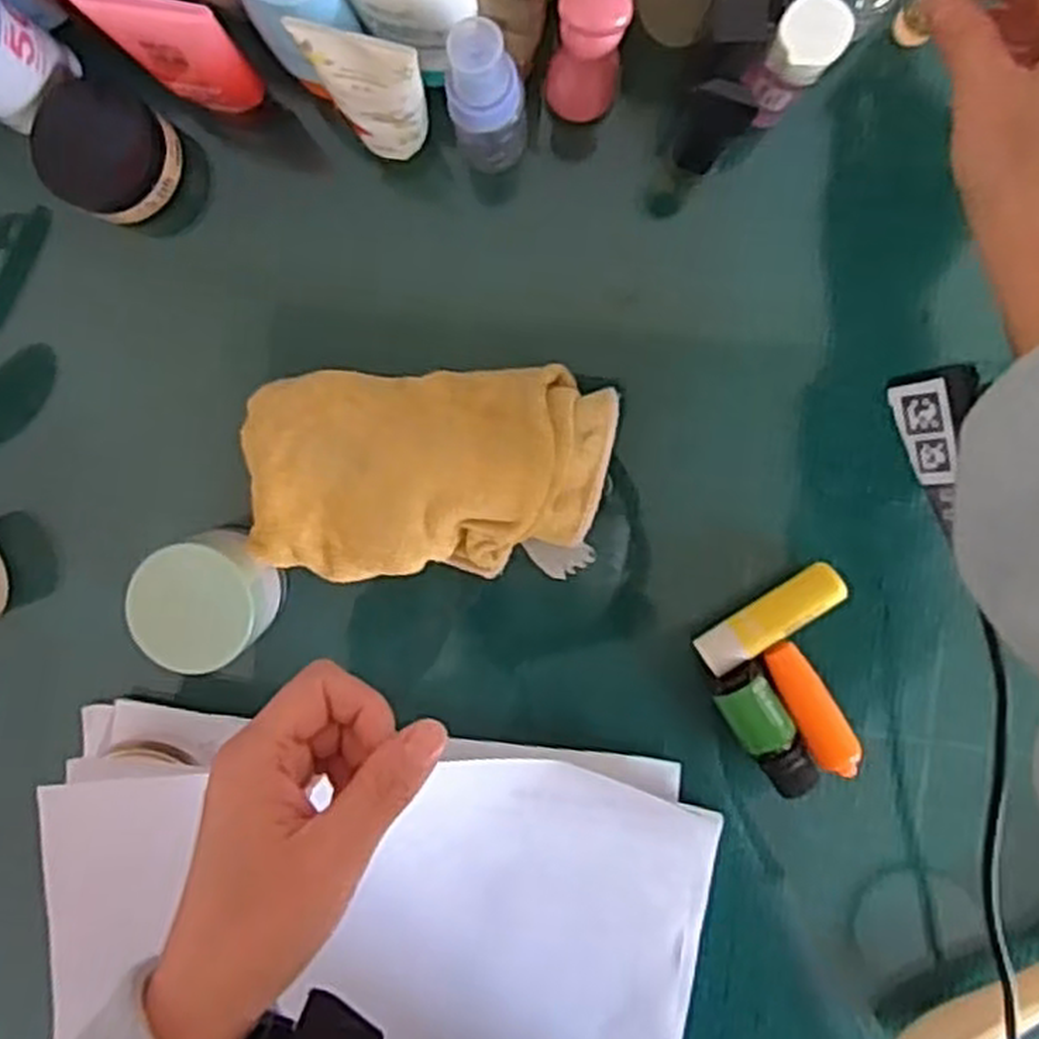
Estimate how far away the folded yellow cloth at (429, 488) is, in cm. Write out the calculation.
Edge pixels: (240, 452), (616, 440)
Real span ≈ 16.6 cm
Span in the image = √((616 − 240)² + (452 − 440)²) = 376 px
Focal length ≈ 930 px
Distance from the camera = focal length × real span ÷ span in the image = 930 × 16.6 ÷ 376 = 41.1 cm
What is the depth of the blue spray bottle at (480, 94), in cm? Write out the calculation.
Edge pixels: (475, 15), (496, 174)
Real span ≈ 6.3 cm
Span in the image = √((496 − 475)² + (174 − 15)²) = 160 px
Distance from the camera = focal length × real span ÷ span in the image = 930 × 6.3 ÷ 160 = 36.6 cm
